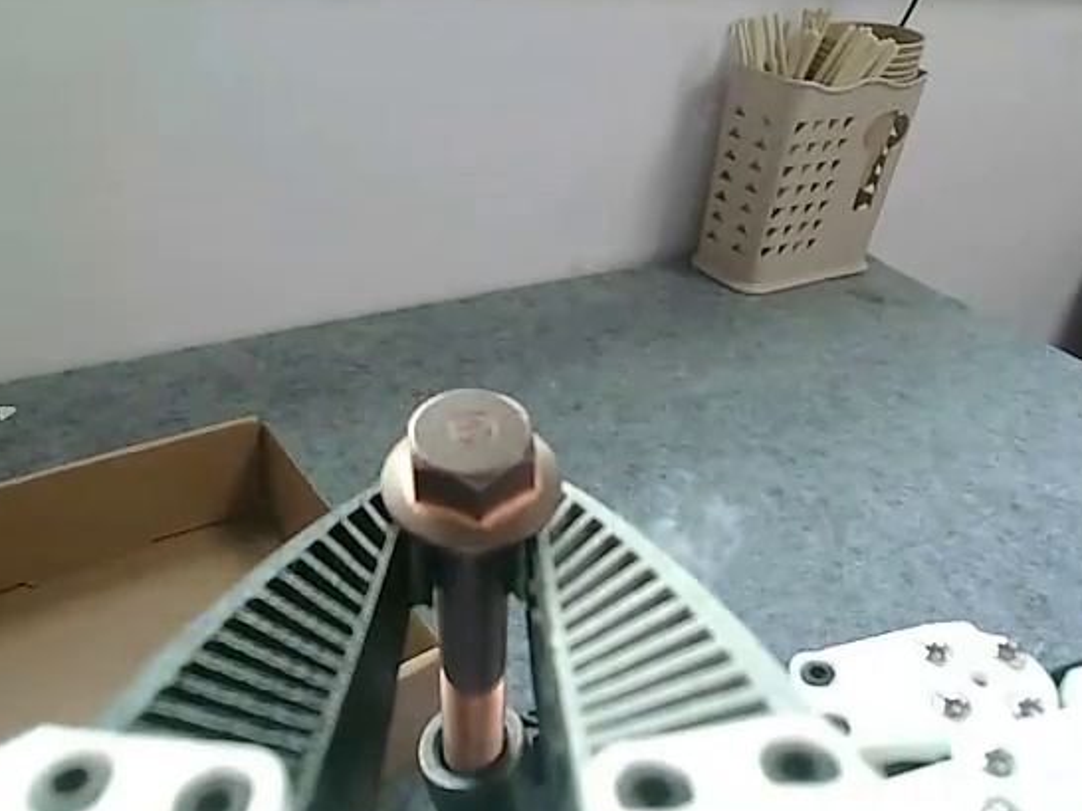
Should a planner that only sees the right half of the picture be able to grasp the perforated beige holder near x=807, y=149? -> Yes.
If only a small patch of counter is free, is the bolt near x=468, y=437 the better one to put there rather than the perforated beige holder near x=807, y=149? -> Yes.
